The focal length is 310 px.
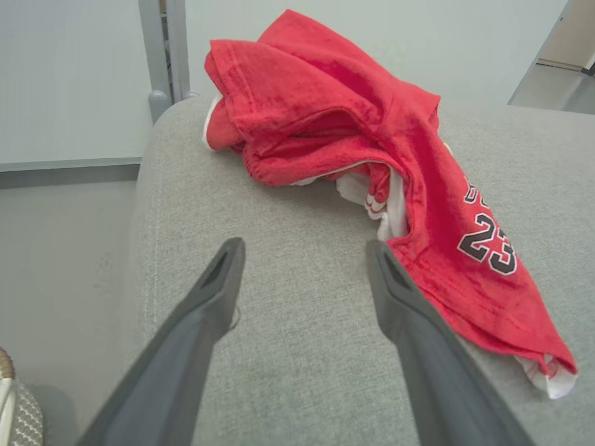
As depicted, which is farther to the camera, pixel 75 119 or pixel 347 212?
pixel 75 119

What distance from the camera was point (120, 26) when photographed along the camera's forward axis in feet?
1.768

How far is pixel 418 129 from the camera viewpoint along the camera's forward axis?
19.4cm

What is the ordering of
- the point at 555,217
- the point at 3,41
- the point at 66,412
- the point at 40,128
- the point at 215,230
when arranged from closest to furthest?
the point at 215,230 → the point at 555,217 → the point at 66,412 → the point at 3,41 → the point at 40,128

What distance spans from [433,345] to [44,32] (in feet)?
2.429

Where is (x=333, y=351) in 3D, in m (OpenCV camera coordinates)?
(0.020, 0.072, 0.172)

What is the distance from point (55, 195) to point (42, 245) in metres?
0.156

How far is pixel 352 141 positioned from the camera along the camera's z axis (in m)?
0.205

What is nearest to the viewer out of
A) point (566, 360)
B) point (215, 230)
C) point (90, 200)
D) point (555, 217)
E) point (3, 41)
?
point (566, 360)

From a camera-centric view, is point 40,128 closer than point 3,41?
No

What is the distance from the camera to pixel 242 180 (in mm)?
271

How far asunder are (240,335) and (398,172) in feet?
0.453

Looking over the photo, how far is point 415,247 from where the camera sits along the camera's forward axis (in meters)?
0.192

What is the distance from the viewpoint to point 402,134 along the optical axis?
0.195 m

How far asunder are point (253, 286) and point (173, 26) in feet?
1.931

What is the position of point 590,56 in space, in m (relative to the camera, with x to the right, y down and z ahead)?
(2.934, -1.672, 2.949)

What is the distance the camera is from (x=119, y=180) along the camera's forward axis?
2.491 ft

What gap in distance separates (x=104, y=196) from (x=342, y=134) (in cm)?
69.7

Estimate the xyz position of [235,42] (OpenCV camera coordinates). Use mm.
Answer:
(-51, -149, 250)

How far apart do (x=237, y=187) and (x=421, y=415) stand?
227 millimetres

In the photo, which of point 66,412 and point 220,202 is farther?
point 66,412

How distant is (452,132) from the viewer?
1.244ft

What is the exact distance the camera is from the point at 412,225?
7.37 inches
